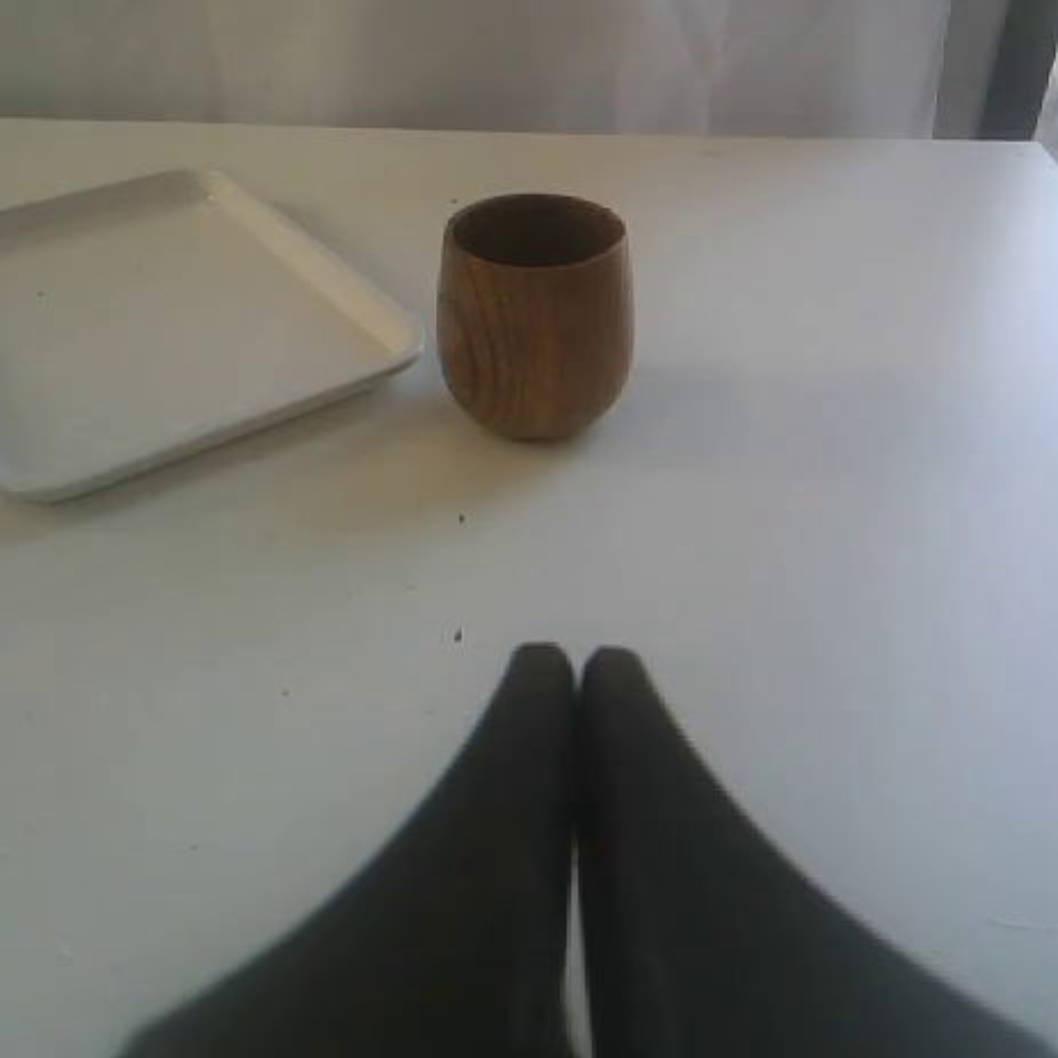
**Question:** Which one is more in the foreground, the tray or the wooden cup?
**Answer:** wooden cup

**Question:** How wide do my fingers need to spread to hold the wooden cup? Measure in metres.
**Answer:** 0.077

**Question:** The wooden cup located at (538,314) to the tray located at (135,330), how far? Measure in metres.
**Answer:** 0.215

